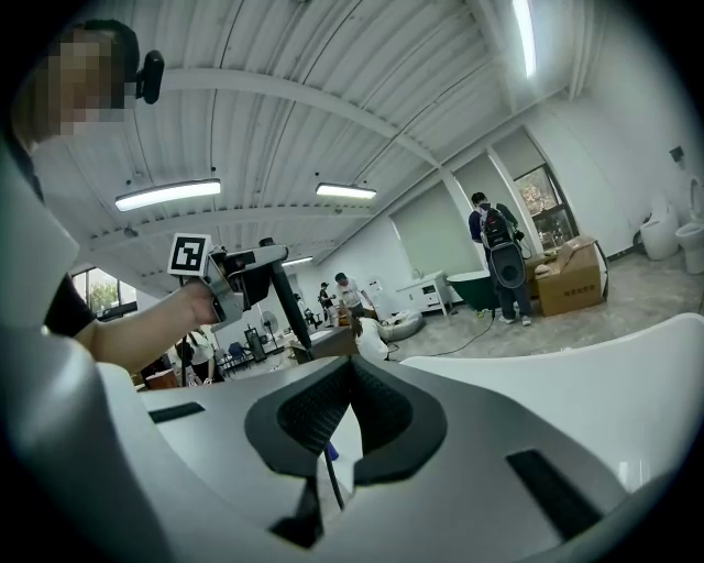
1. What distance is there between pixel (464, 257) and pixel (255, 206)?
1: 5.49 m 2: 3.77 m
2
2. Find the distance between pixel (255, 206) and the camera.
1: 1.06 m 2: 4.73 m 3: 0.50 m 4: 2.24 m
4
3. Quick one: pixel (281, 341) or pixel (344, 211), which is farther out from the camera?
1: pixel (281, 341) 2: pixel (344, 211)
1
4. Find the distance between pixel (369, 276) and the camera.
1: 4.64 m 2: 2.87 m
1
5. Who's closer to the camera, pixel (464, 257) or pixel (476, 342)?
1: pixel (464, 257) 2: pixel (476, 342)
2
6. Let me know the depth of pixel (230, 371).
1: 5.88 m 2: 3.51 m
2
